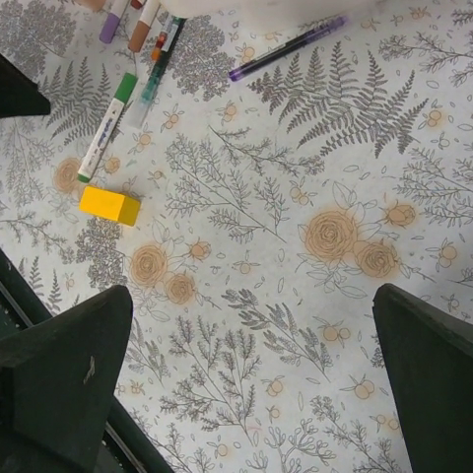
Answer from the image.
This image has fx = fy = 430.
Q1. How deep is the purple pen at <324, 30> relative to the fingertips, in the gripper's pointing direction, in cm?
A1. roughly 30.3 cm

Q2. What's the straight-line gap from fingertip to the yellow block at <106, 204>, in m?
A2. roughly 0.288 m

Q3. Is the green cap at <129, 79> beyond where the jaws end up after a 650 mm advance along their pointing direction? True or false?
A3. false

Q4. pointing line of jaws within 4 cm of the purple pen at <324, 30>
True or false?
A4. false

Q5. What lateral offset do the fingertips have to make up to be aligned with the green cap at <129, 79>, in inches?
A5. left 5.1 in

